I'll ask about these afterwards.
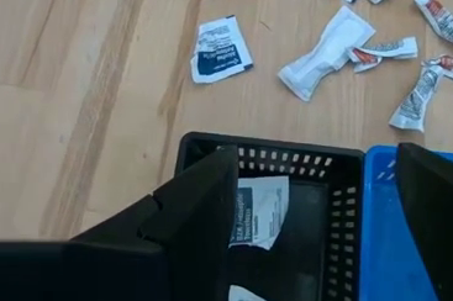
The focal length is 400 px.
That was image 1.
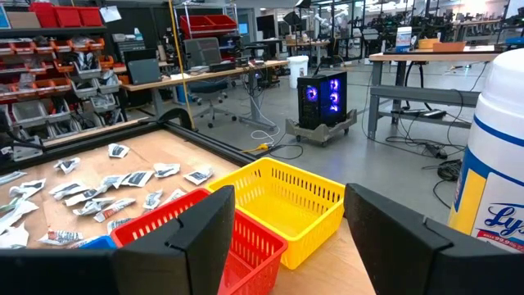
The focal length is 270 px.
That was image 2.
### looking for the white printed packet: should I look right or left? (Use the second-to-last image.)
right

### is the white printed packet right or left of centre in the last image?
left

